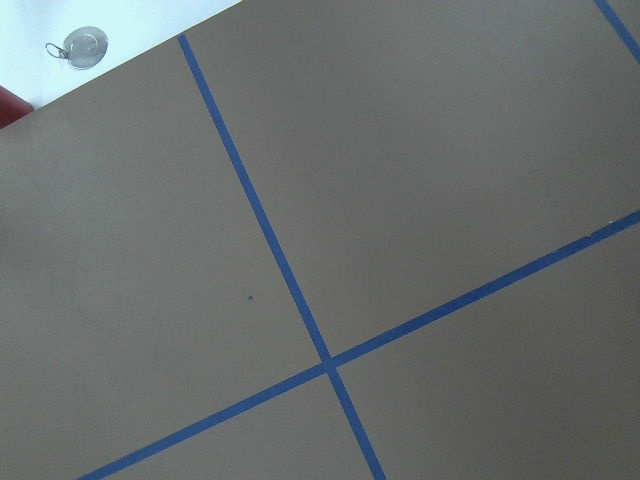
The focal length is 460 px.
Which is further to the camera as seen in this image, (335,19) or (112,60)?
(112,60)

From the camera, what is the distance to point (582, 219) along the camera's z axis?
429 mm

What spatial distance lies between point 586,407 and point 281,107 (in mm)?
406

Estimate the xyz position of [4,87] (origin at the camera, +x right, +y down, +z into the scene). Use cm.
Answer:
(-39.5, -19.4, 57.8)

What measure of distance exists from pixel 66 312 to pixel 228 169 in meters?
0.227

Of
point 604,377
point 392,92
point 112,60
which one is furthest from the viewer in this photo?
point 112,60

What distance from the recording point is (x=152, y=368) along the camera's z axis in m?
0.464

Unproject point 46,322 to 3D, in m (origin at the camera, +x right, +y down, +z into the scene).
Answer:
(-0.288, 0.085, 0.488)

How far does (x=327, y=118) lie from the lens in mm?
482

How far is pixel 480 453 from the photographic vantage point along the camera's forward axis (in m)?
0.409

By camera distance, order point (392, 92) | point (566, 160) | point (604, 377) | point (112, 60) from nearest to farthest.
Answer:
point (604, 377), point (566, 160), point (392, 92), point (112, 60)

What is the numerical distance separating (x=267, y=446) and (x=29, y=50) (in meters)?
0.606

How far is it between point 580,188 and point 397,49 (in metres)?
0.228

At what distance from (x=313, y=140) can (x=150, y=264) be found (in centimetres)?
21.3

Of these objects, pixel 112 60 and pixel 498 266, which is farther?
pixel 112 60

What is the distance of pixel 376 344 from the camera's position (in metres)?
0.437

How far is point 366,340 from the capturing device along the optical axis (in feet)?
1.440

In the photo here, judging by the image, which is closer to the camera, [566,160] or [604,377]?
[604,377]

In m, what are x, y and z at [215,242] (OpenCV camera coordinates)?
(-0.107, 0.001, 0.477)

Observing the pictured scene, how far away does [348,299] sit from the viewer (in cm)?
44.8

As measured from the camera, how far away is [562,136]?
0.445 m

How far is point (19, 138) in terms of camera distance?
1.744ft
